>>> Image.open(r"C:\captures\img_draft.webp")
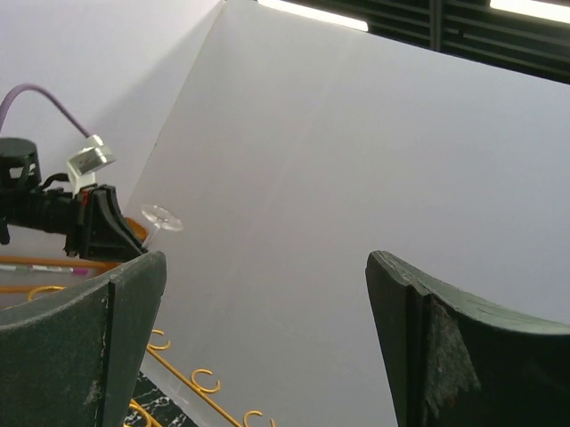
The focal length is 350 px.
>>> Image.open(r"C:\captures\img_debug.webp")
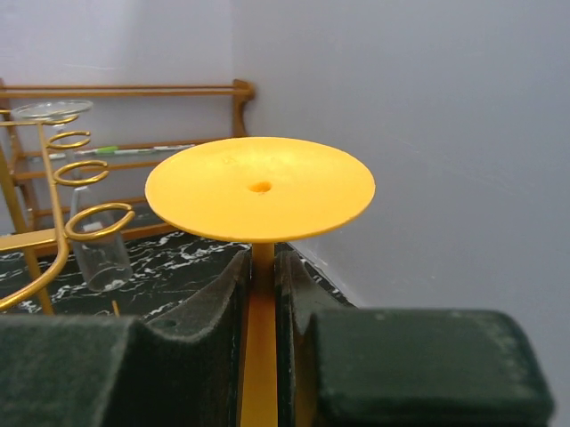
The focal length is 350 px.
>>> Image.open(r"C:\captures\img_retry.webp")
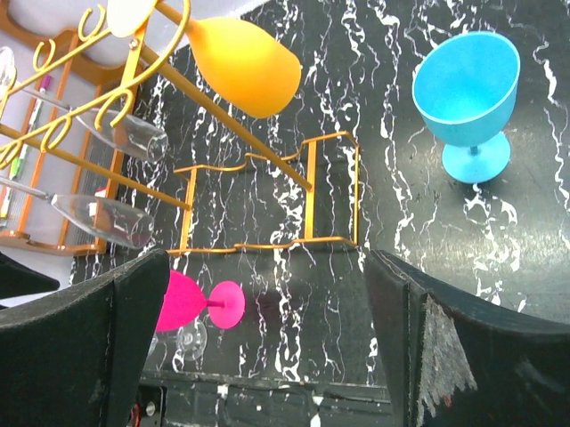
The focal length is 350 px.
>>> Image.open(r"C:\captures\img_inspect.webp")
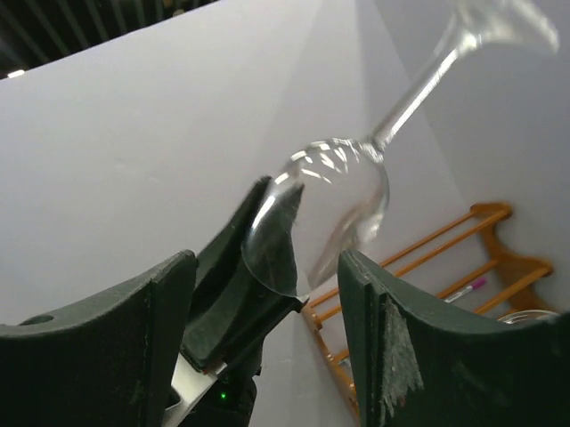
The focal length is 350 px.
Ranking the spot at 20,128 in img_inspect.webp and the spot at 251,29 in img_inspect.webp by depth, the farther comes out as the spot at 251,29 in img_inspect.webp.
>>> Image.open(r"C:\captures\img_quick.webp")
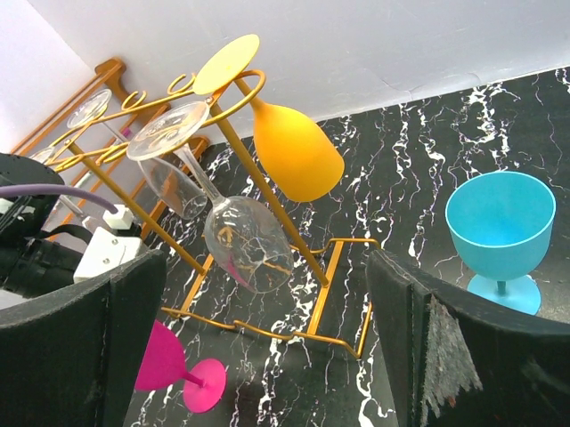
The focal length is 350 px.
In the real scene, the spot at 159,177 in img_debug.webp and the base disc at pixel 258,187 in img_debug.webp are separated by 3.4 cm, point to point.
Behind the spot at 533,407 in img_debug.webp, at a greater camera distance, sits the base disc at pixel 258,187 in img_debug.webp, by 9.0 cm.
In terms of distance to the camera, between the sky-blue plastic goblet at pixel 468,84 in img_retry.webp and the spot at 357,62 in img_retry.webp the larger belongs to the spot at 357,62 in img_retry.webp.
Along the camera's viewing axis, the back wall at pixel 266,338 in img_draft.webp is 78.4 cm out.
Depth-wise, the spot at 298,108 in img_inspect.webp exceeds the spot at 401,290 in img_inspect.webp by 65.1 cm.
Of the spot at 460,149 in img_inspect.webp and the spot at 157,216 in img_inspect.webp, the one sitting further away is the spot at 460,149 in img_inspect.webp.
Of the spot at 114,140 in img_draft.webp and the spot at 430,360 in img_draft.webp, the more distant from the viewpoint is the spot at 114,140 in img_draft.webp.
